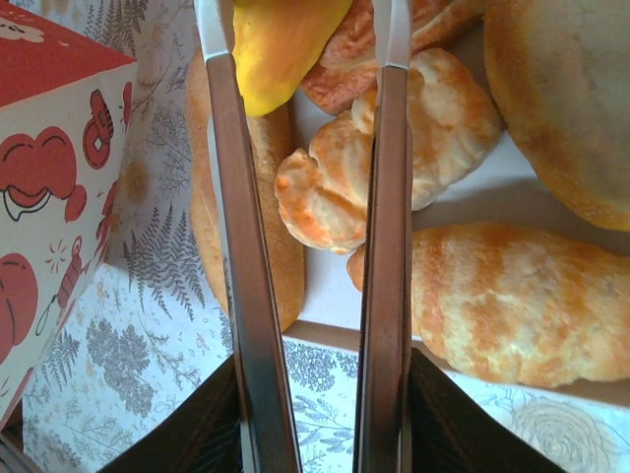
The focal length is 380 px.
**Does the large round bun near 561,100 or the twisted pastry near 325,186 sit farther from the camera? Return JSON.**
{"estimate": "twisted pastry"}

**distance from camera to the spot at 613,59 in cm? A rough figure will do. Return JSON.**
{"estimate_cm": 11}

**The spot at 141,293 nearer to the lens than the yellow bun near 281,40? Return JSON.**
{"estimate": false}

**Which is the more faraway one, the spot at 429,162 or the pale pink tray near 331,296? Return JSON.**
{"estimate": "pale pink tray near 331,296"}

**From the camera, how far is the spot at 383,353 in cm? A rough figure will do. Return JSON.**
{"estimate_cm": 8}

